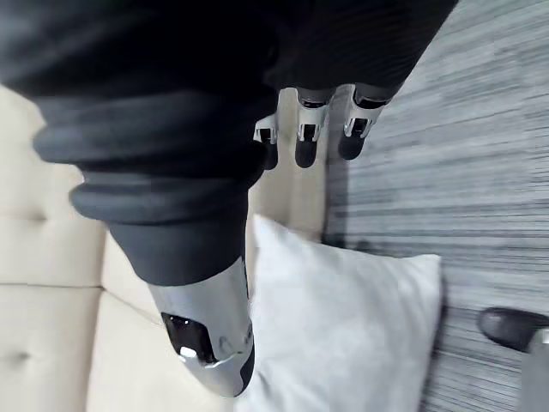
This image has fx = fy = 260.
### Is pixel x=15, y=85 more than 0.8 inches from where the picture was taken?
yes

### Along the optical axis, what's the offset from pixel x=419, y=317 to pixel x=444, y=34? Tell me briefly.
It's 3.8 inches deeper.

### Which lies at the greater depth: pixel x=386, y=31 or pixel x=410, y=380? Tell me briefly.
Probably pixel x=410, y=380.

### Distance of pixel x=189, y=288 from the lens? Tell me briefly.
Depth: 2.6 inches.

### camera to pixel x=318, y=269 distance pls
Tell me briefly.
The camera is 20.3 inches from pixel x=318, y=269.

